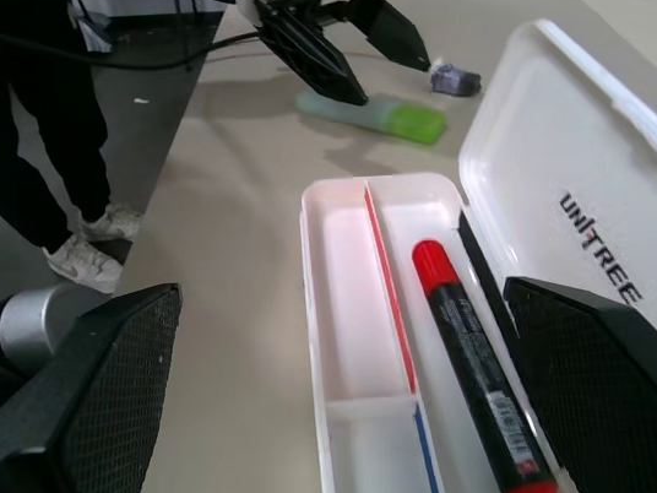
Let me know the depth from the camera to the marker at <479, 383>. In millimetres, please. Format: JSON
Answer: {"estimate_mm": 166}
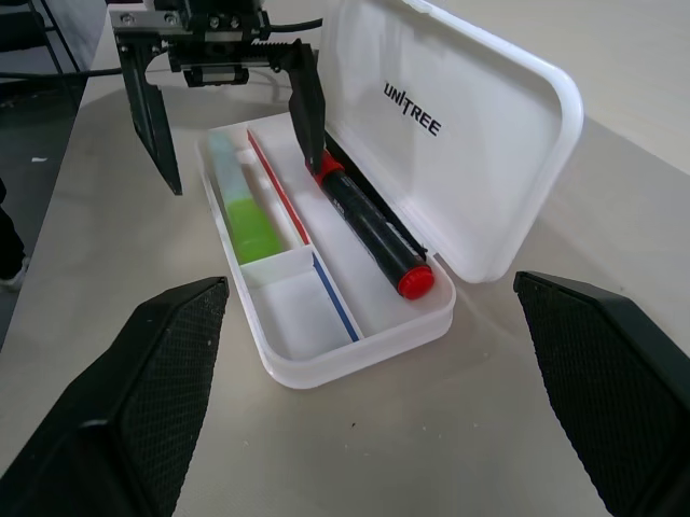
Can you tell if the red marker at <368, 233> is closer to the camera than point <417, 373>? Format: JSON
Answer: {"estimate": false}
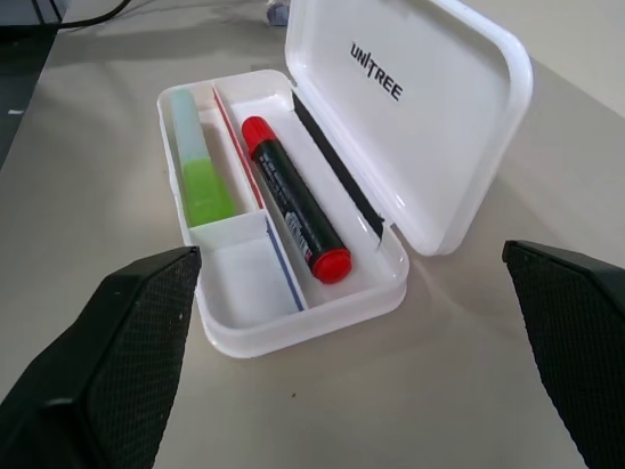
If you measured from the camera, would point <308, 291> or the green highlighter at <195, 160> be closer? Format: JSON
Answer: {"estimate": "point <308, 291>"}
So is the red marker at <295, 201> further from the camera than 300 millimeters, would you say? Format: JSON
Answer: {"estimate": false}
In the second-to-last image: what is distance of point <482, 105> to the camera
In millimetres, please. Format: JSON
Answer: {"estimate_mm": 146}
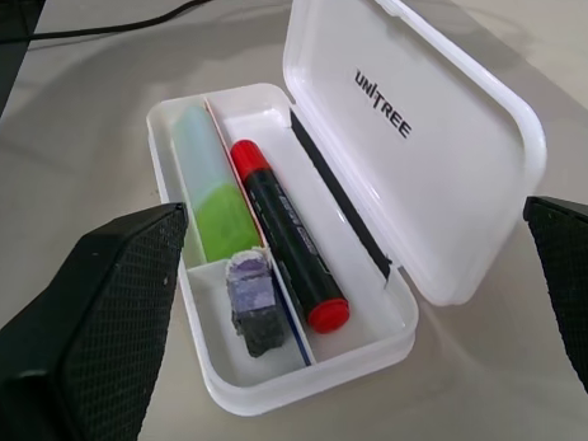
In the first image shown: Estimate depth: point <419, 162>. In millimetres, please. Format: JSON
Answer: {"estimate_mm": 273}
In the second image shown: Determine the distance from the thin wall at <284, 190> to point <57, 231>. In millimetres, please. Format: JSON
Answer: {"estimate_mm": 117}
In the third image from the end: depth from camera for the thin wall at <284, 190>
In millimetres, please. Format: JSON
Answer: {"estimate_mm": 230}
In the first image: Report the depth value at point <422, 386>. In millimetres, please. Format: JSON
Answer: {"estimate_mm": 180}
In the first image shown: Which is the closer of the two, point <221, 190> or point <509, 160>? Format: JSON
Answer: {"estimate": "point <509, 160>"}
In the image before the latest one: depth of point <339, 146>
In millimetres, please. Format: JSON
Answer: {"estimate_mm": 219}
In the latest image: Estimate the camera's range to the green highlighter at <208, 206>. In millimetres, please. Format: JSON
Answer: {"estimate_mm": 217}
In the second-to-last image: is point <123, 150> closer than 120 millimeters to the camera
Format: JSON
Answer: {"estimate": false}
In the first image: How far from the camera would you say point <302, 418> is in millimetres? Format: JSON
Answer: {"estimate_mm": 173}
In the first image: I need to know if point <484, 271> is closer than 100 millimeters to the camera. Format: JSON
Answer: {"estimate": false}
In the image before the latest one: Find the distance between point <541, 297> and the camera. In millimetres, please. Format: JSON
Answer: {"estimate_mm": 87}
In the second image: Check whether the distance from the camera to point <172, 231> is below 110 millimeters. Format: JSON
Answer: {"estimate": false}
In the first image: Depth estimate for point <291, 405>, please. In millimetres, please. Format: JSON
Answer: {"estimate_mm": 177}
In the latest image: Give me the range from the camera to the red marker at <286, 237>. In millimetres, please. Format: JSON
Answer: {"estimate_mm": 204}
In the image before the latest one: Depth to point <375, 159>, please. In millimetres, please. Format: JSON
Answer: {"estimate_mm": 198}
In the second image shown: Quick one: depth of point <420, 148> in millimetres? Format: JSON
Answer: {"estimate_mm": 184}
